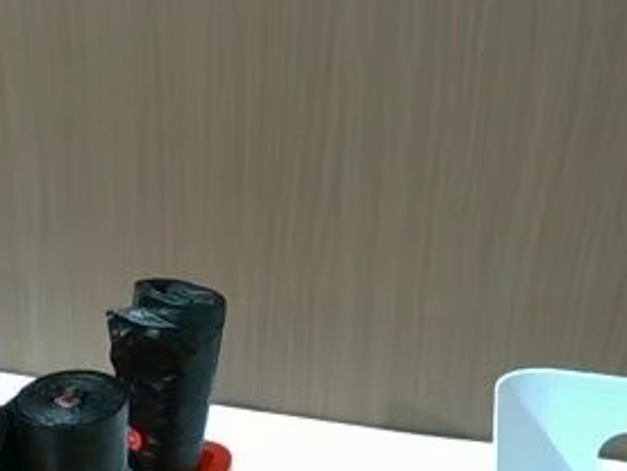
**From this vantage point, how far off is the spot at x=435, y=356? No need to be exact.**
24 inches

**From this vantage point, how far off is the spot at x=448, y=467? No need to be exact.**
24 inches

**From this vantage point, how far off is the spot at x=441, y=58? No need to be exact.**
22 inches

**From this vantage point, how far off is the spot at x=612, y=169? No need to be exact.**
22 inches

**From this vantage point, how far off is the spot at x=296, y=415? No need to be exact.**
26 inches

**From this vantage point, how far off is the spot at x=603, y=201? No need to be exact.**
22 inches

